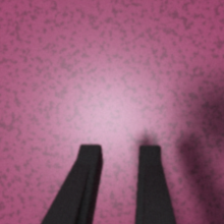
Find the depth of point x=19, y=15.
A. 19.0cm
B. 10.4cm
A
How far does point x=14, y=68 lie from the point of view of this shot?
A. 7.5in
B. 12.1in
A
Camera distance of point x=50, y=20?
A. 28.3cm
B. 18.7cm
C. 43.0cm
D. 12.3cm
B
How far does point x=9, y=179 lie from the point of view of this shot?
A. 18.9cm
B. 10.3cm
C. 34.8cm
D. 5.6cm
A
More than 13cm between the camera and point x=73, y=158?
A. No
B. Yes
B
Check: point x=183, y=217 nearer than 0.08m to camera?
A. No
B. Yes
A
